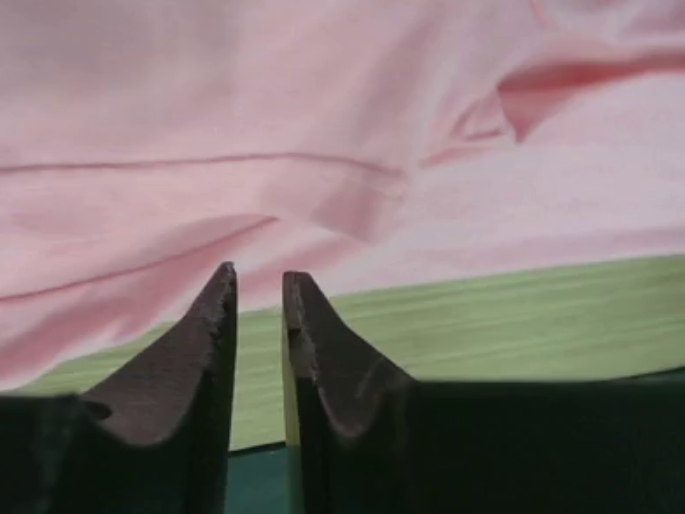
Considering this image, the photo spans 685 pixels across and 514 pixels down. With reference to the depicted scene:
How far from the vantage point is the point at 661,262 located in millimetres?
347

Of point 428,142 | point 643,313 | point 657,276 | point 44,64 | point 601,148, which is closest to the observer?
point 44,64

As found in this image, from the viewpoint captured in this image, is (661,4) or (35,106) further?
(661,4)

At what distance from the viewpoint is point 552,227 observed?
0.924ft

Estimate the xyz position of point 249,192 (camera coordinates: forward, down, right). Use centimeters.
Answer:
(21.5, -2.1, -2.9)

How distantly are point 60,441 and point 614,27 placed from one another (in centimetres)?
20.0

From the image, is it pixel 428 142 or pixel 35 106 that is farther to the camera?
pixel 428 142

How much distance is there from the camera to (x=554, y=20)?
191 millimetres

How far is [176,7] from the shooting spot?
0.156 metres

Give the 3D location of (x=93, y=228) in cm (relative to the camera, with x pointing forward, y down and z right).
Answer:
(20.7, -0.9, -7.7)

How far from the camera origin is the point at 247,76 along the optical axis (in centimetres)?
17.9

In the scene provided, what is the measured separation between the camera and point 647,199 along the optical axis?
28.5cm

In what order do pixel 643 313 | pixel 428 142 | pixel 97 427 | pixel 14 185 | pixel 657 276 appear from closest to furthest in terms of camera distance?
pixel 97 427
pixel 14 185
pixel 428 142
pixel 657 276
pixel 643 313

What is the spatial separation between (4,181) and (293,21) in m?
0.091

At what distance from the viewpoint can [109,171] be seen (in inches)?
7.48

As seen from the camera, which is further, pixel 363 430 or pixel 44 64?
pixel 44 64

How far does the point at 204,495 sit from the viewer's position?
7.5cm

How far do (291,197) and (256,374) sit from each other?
0.118 meters

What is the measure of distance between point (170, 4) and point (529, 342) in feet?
0.924

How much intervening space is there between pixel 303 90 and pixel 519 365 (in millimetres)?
257

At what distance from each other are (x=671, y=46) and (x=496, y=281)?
0.421ft

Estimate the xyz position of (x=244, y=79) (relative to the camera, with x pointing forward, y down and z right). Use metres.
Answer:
(0.180, -0.047, -0.026)

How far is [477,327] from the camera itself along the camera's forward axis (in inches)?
13.53
